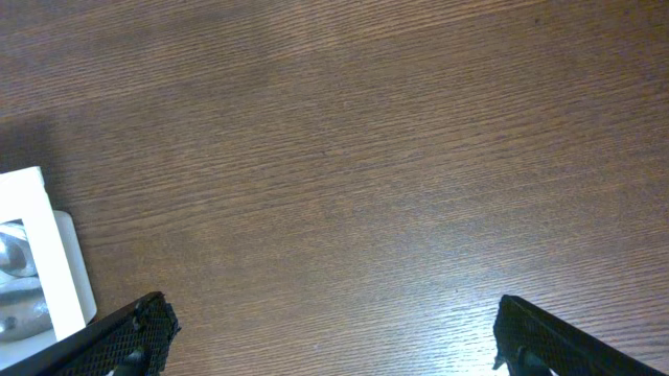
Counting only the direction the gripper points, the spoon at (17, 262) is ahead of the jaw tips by 12.5 centimeters.
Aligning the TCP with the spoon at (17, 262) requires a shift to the left.
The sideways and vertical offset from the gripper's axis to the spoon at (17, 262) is 22.8 centimeters to the left and 8.0 centimeters down.
